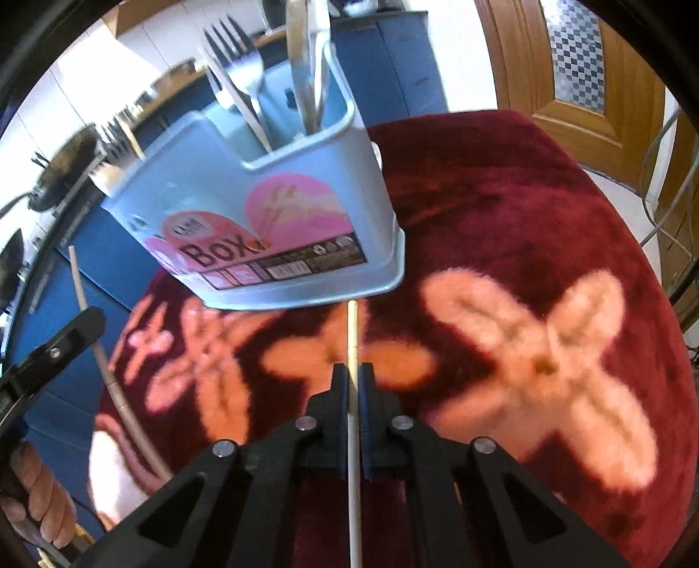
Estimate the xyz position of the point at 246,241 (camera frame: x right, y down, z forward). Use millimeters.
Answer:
(-59, -35, 141)

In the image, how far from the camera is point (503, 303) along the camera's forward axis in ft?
0.447

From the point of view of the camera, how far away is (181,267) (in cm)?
17.6

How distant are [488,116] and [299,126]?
290 mm

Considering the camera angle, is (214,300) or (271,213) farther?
(214,300)

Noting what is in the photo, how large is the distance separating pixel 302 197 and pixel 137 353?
0.275m

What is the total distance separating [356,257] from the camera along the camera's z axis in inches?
5.94

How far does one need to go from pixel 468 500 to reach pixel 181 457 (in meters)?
0.190

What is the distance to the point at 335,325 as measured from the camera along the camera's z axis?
0.167m

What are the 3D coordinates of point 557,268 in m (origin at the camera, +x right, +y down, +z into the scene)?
(0.132, -0.022, 0.133)

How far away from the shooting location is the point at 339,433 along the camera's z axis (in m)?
0.077

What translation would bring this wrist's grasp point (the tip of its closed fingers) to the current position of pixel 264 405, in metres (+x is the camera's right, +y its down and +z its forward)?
(-0.053, 0.025, 0.020)

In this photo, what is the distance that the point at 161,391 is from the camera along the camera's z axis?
189 millimetres

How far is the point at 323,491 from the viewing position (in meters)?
0.109

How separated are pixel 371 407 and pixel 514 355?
81 mm

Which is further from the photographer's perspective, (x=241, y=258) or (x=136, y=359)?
(x=136, y=359)

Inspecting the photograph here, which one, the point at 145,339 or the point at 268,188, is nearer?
the point at 268,188

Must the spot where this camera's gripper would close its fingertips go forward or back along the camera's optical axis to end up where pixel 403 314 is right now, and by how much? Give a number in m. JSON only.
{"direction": "forward", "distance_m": 0.028}

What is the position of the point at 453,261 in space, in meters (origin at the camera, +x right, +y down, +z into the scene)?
(0.067, -0.028, 0.165)

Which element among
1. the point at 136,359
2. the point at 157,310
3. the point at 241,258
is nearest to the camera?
the point at 241,258

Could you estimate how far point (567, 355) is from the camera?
10.4cm

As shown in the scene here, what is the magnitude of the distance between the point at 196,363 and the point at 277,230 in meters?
0.138

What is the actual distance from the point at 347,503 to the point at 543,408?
0.103 m

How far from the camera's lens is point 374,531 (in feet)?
0.297

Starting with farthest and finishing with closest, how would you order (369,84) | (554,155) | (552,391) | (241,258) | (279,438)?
(369,84), (554,155), (241,258), (552,391), (279,438)

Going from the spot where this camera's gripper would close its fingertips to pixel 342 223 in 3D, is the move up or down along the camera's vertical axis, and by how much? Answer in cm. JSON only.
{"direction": "up", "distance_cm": 7.7}

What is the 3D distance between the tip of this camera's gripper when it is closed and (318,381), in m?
0.027
